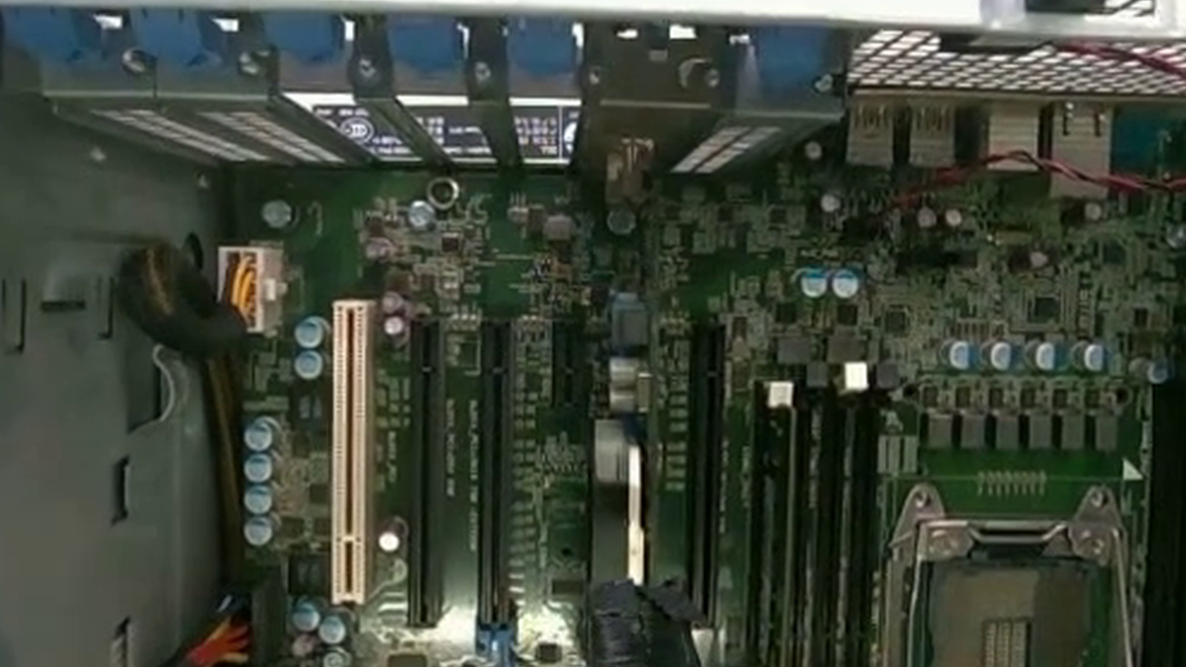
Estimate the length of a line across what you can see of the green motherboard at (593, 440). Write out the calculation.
Actual size ≈ 27.2 cm
Edges: (245, 429), (1152, 460)
Size in the image = √((1152 − 245)² + (460 − 429)²) = 908 px
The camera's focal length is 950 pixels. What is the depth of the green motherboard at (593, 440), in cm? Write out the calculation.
Depth = focal length × actual size ÷ size in the image = 950 × 27.2 ÷ 908 = 28.5 cm
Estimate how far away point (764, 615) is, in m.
0.28
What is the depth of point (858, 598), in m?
0.28
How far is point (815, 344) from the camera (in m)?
0.28
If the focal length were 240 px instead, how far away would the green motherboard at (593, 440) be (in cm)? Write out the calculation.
Depth = focal length × actual size ÷ size in the image = 240 × 27.2 ÷ 908 = 7.2 cm
